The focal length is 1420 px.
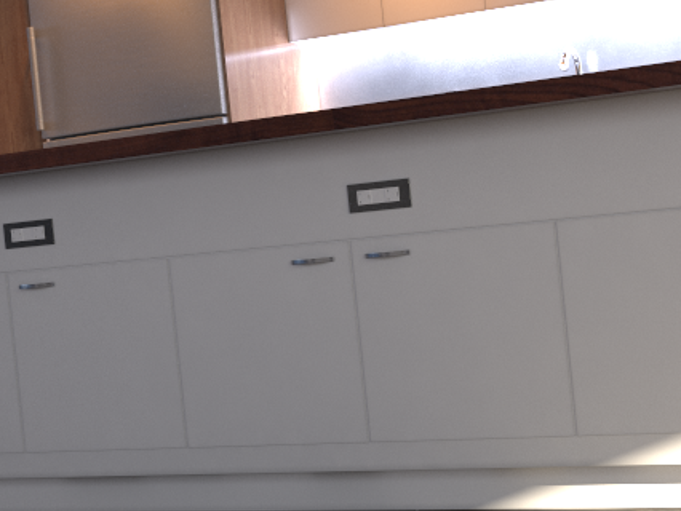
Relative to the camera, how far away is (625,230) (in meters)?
3.03

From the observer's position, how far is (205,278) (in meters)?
3.55

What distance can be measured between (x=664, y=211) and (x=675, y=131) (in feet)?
0.57

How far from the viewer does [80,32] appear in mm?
6224

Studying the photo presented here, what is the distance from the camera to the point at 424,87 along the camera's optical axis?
6.40 metres

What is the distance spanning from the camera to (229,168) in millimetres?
3499

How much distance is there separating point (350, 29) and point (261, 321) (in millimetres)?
3048

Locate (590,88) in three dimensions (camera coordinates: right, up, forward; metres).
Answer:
(0.52, 0.35, 2.93)

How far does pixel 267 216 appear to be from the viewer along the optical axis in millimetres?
3457

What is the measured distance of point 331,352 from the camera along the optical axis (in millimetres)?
3398

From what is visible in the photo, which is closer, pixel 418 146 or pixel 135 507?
pixel 418 146

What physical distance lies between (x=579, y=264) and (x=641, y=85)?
0.44 metres

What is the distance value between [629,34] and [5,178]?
3.07 m

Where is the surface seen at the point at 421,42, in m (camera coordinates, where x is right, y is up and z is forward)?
(0.37, 0.97, 6.39)

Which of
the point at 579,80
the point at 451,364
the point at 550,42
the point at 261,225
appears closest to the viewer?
the point at 579,80

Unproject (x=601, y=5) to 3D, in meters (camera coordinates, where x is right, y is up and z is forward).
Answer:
(1.12, 1.07, 5.98)

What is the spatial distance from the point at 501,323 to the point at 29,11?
3840 mm

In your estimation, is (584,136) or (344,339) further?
(344,339)

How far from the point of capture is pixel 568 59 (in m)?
5.77

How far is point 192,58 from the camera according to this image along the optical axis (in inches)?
235

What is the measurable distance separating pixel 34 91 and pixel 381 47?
1553 millimetres

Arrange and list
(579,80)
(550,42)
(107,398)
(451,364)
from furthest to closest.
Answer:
(550,42)
(107,398)
(451,364)
(579,80)

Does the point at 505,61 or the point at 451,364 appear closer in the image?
the point at 451,364
